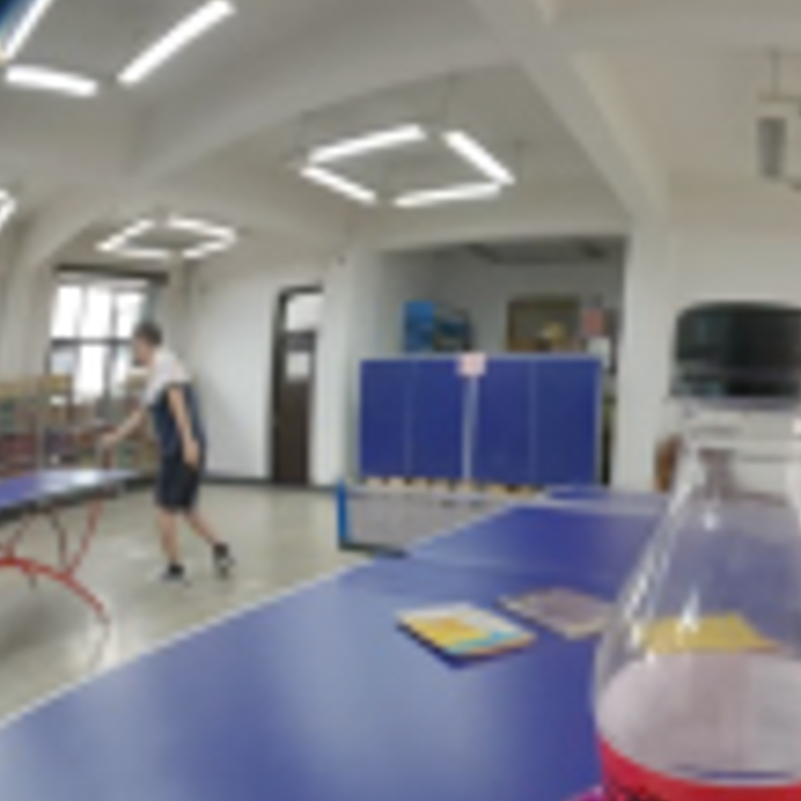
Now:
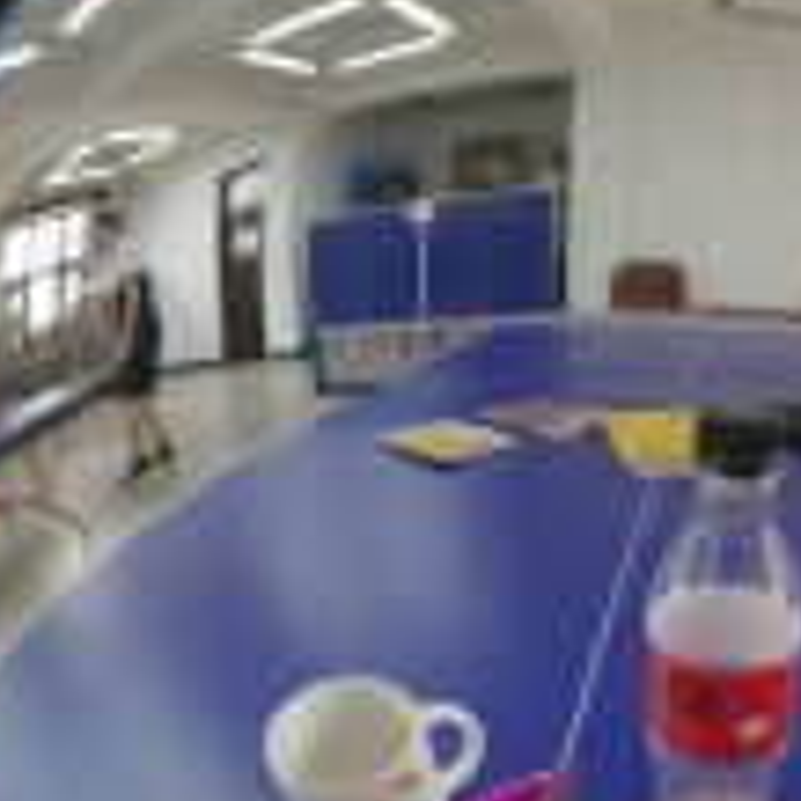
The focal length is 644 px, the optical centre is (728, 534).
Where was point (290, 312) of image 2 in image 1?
[337, 448]
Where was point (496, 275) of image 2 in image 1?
[543, 439]
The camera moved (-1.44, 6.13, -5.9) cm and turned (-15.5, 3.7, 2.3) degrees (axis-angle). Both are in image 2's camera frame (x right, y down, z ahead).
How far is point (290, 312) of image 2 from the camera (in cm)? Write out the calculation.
Match in image 1: (337, 448)
Lens distortion: too large to triangulate
Depth ≈ 594.3 cm
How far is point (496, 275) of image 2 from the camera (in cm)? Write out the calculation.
Match in image 1: (543, 439)
Lens distortion: too large to triangulate
Depth ≈ 592.6 cm
